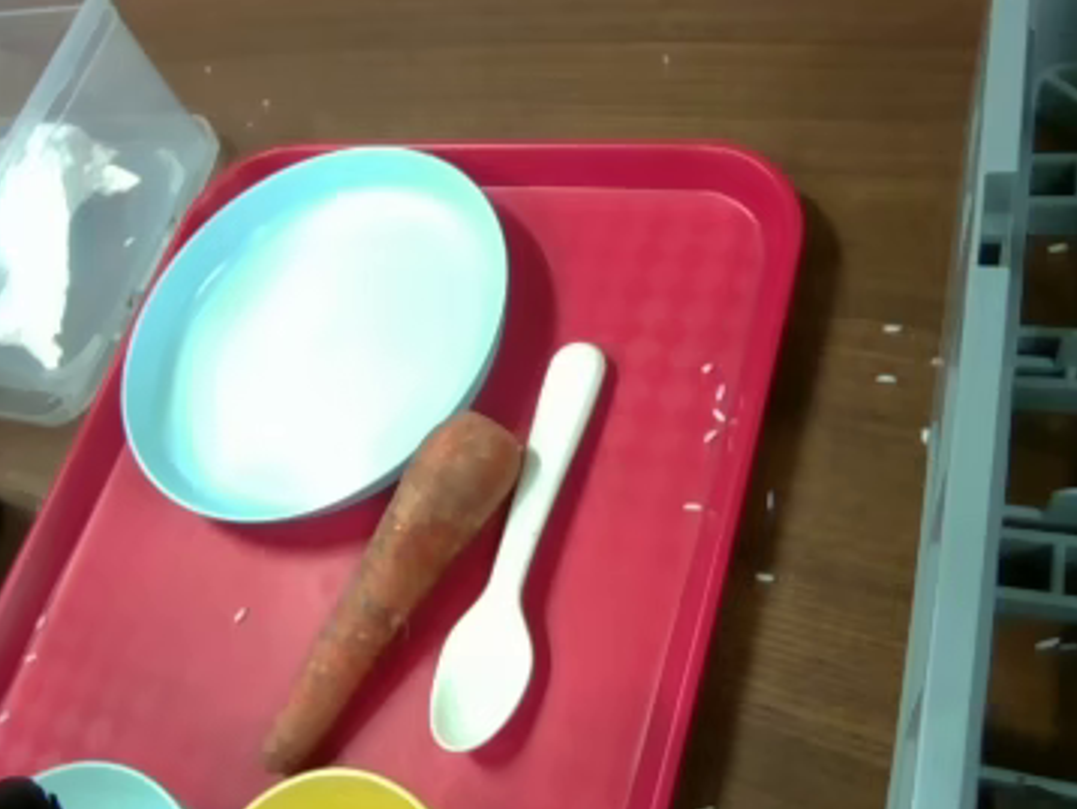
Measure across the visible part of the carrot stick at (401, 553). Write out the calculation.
Real size ≈ 13.0 cm
Edges: (273, 724), (497, 426)
Apparent size = √((497 − 273)² + (724 − 426)²) = 373 px
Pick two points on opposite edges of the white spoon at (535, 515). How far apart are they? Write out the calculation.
Real size ≈ 15.5 cm
Edges: (457, 750), (591, 348)
Apparent size = √((591 − 457)² + (750 − 348)²) = 424 px
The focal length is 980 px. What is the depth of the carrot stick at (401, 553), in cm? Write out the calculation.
Distance from the camera = focal length × real size / apparent size = 980 × 13.0 / 373 = 34.2 cm
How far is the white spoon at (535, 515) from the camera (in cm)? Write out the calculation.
Distance from the camera = focal length × real size / apparent size = 980 × 15.5 / 424 = 35.8 cm
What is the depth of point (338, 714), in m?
0.340
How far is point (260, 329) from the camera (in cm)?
44.5
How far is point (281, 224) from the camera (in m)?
0.464
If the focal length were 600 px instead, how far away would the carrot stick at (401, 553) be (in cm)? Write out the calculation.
Distance from the camera = focal length × real size / apparent size = 600 × 13.0 / 373 = 20.9 cm
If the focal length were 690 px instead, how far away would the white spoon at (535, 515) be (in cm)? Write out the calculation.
Distance from the camera = focal length × real size / apparent size = 690 × 15.5 / 424 = 25.2 cm
